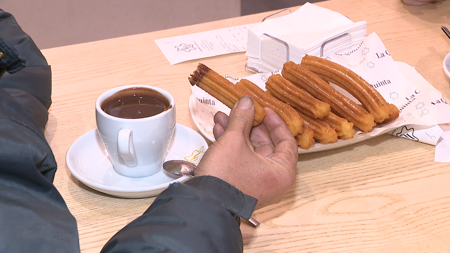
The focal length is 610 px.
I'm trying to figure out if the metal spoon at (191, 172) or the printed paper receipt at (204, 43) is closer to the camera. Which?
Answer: The metal spoon
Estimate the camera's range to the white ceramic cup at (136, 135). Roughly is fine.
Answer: Approximately 23 inches
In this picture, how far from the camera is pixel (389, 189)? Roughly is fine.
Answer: Approximately 24 inches
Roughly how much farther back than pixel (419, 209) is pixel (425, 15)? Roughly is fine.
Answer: Approximately 13 inches
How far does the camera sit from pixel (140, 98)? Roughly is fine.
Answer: Approximately 24 inches
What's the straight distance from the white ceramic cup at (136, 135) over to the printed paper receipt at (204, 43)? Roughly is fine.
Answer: Approximately 12 inches
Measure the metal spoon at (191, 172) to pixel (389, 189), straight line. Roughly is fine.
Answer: Approximately 8 inches
